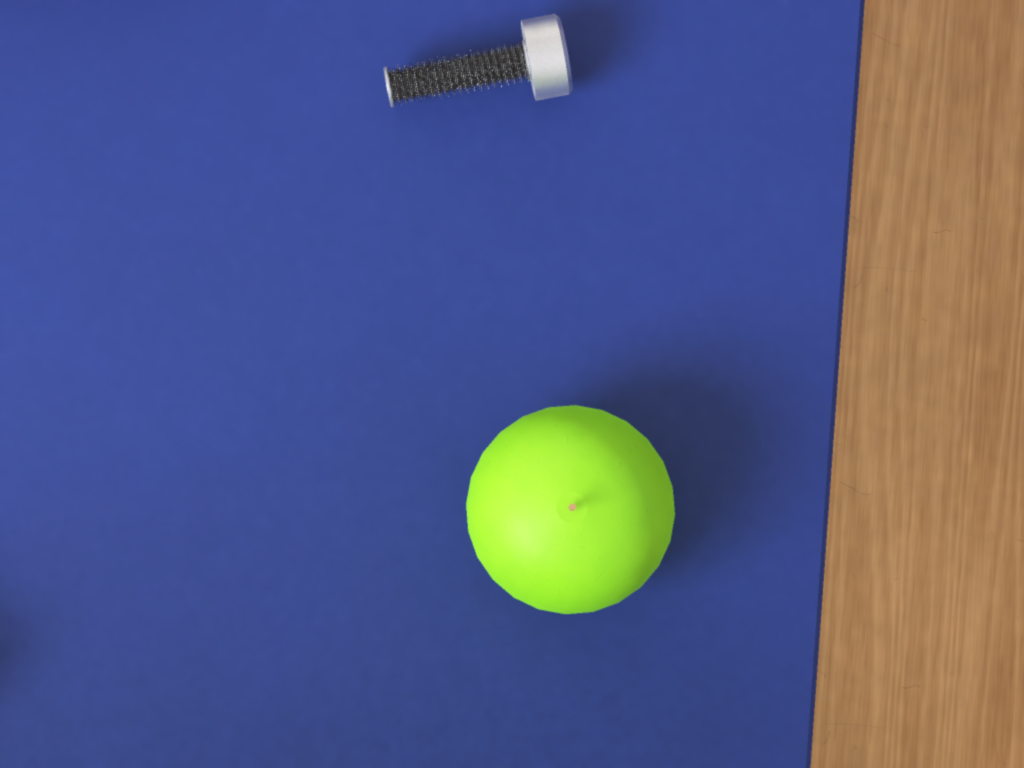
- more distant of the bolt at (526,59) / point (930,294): point (930,294)
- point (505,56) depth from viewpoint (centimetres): 80.0
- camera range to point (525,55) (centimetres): 79.7
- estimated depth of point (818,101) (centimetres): 81.7
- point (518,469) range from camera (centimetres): 74.4
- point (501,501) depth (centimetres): 74.5
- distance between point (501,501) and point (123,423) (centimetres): 15.9
